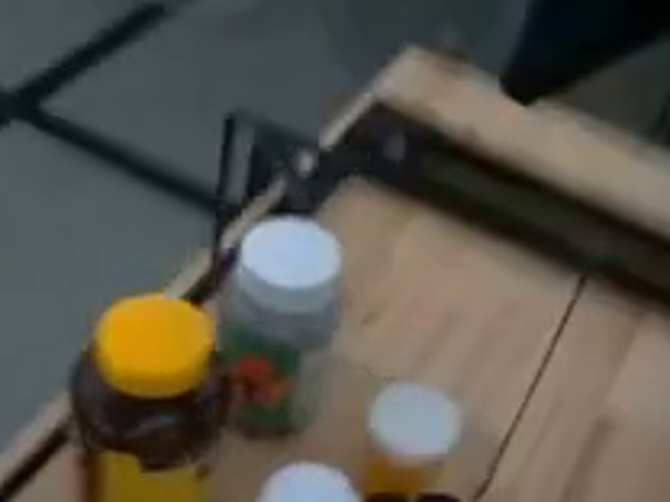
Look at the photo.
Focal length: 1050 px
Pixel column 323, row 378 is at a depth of 558 mm.
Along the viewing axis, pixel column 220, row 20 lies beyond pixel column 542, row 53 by 2218 mm.
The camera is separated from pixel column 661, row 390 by 708 mm.
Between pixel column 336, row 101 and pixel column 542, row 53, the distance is 2061 mm.
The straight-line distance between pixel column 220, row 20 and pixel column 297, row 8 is 211 mm.
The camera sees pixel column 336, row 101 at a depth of 2395 mm.
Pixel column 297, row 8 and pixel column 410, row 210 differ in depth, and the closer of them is pixel column 410, row 210.
